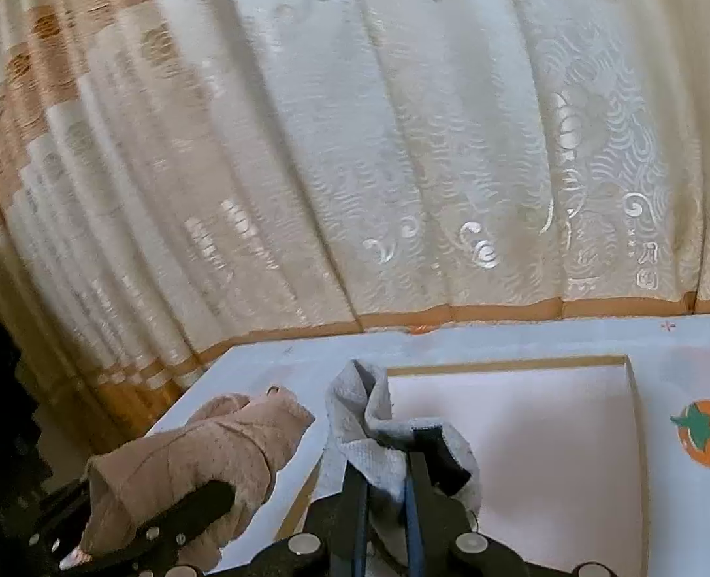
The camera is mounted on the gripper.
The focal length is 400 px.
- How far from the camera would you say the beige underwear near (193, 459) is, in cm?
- Approximately 18 centimetres.
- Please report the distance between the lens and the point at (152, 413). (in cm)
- Approximately 112 centimetres.
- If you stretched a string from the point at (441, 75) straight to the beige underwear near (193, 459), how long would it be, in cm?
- Approximately 43 centimetres.
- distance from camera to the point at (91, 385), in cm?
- Approximately 127 centimetres.
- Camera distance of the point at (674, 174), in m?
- Approximately 0.33 metres.
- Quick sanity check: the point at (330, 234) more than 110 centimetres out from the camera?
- No.
